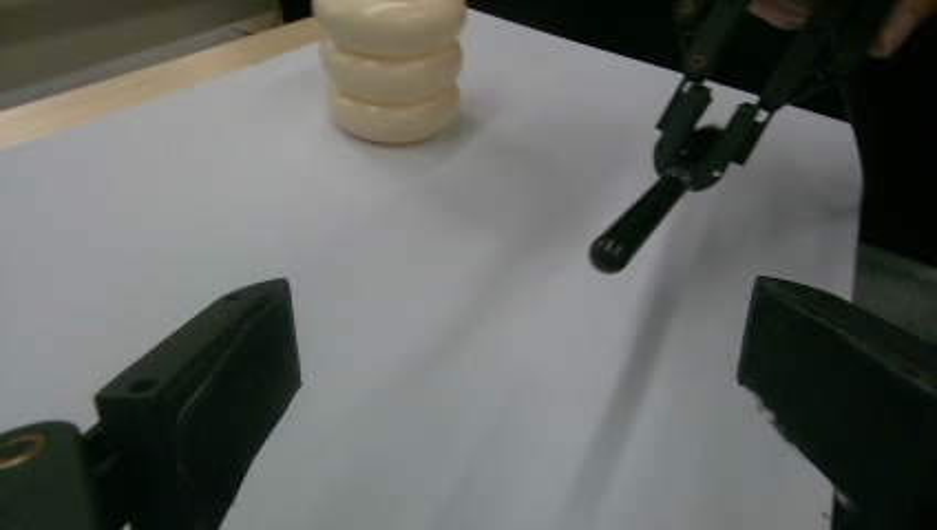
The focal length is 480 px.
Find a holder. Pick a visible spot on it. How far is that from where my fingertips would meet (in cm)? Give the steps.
Where the fingertips would meet: at (509, 297), depth ≈ 11.4 cm
Holder: at (390, 69), depth ≈ 31.8 cm
Forward = object depth − fingertip depth = 31.8 − 11.4 = 20.4 cm
Right of the fingertips ≈ -6.2 cm
Down from the fingertips ≈ -13.8 cm
Straight-line distance = √(forward² + right² + down²) = √(20.4² + (-6.2)² + (-13.8)²) = 25.4 cm
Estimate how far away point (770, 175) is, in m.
0.380
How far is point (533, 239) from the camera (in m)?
0.300
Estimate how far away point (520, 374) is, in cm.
23.0
